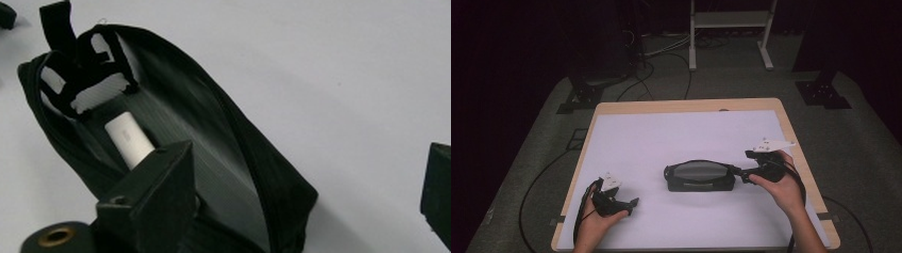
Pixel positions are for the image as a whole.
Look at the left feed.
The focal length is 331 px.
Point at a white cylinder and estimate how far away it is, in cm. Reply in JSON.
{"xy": [128, 140], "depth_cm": 23.7}
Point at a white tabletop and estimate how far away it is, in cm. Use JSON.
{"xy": [380, 61], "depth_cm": 28.5}
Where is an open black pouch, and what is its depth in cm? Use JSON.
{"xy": [205, 182], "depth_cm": 21.8}
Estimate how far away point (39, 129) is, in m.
0.252
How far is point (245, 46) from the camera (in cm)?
30.4
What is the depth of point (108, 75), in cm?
25.2
